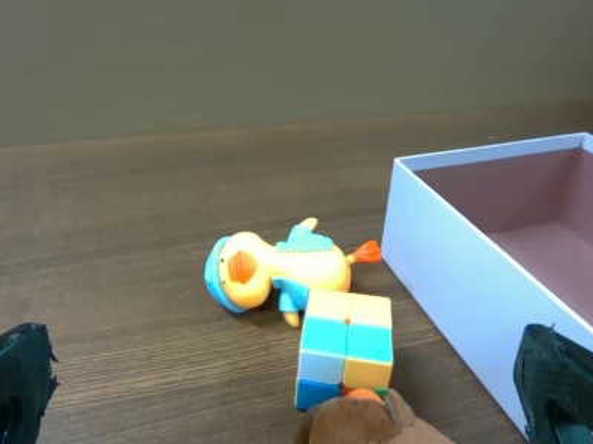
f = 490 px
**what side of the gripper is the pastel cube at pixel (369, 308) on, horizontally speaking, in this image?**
right

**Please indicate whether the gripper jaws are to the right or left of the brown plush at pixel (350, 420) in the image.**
left

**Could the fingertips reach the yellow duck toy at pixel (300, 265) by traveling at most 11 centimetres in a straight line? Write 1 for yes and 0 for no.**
0

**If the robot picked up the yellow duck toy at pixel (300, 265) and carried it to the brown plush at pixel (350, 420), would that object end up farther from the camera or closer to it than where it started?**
closer

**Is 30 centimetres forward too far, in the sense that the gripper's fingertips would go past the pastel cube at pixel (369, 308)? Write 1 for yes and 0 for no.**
1

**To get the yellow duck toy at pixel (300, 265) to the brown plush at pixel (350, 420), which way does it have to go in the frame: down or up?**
down

